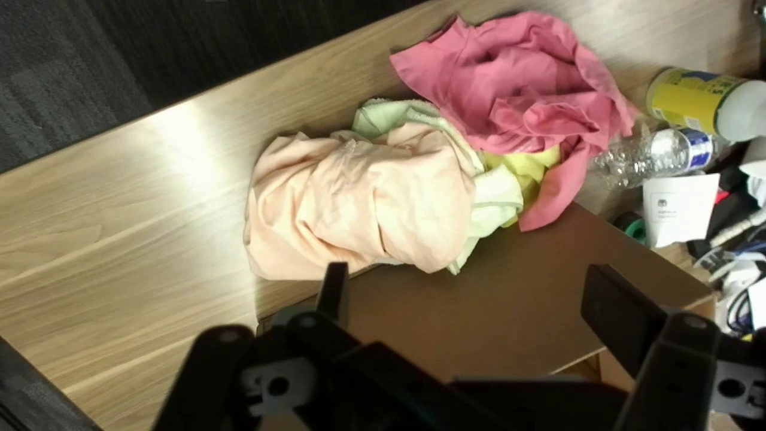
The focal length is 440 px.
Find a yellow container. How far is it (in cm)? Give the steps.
Location: (688, 99)
Opposite edges: (703, 131), (712, 73)
Size in pixels = √((712 - 703)² + (131 - 73)²) = 59 px
True size ≈ 6.9 cm
Distance = focal length · true size / size in pixels = 440 · 6.9 / 59 = 51.5 cm
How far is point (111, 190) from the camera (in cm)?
50.2
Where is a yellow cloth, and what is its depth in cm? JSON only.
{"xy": [529, 170], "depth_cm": 56.8}
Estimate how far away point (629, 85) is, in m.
0.584
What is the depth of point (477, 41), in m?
0.505
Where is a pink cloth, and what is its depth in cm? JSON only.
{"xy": [521, 78], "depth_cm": 51.5}
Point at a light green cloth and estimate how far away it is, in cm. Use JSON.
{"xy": [494, 197], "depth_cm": 51.2}
